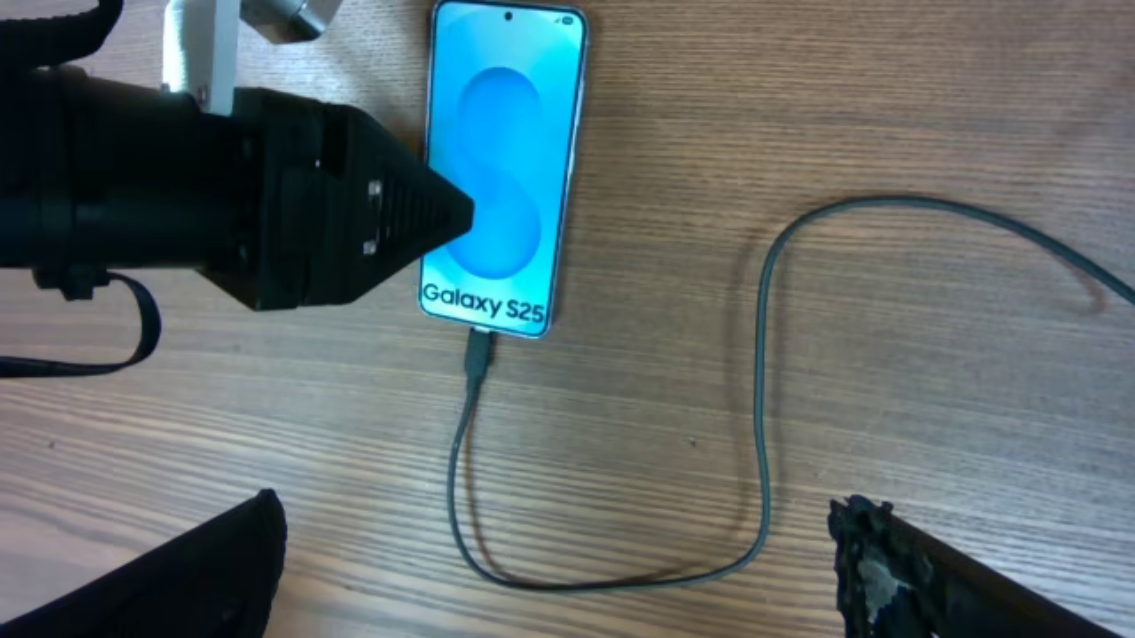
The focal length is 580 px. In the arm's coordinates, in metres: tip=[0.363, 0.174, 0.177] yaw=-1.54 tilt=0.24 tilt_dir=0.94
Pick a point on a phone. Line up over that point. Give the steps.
Phone: pixel (509, 46)
Where the gripper would land: (637, 282)
Offset right in the picture ≈ -0.058 m
Offset up in the picture ≈ 0.103 m
Picture right, in the arm's axes = (cos(yaw), sin(yaw)) = (cos(-1.54), sin(-1.54)) = (0.031, -1.000)
Picture up, in the arm's axes = (-sin(yaw), cos(yaw)) = (1.000, 0.031)
Move = offset right * picture right + offset up * picture up = -0.058 * (0.031, -1.000) + 0.103 * (1.000, 0.031) = (0.101, 0.061) m
New position = tip + move = (0.363, 0.174) + (0.101, 0.061) = (0.464, 0.235) m
Length of the move = sqrt(0.101^2 + 0.061^2) = 0.118 m
Lined up before moving (within 0.02 m)? 0.118 >= 0.02, so no
